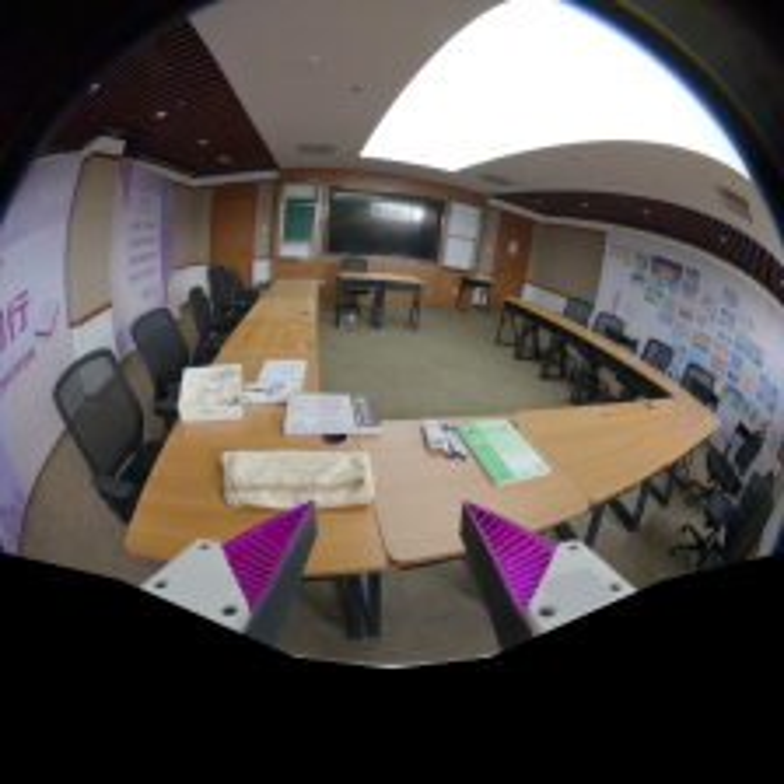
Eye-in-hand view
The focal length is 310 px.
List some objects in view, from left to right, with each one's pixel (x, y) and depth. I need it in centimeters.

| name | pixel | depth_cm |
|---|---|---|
| black office chair | [155, 334] | 132.3 |
| white box | [204, 393] | 87.7 |
| black office chair | [211, 334] | 210.0 |
| black office chair | [225, 309] | 245.8 |
| wooden door | [232, 215] | 455.1 |
| black office chair | [236, 285] | 305.7 |
| beige fabric pouch | [250, 477] | 63.5 |
| black office chair | [351, 264] | 483.5 |
| black television screen | [358, 222] | 518.5 |
| whiteboard | [460, 253] | 602.9 |
| whiteboard | [463, 218] | 564.3 |
| green book | [498, 446] | 90.3 |
| wooden door | [516, 232] | 606.8 |
| black office chair | [575, 309] | 413.5 |
| black office chair | [586, 386] | 325.4 |

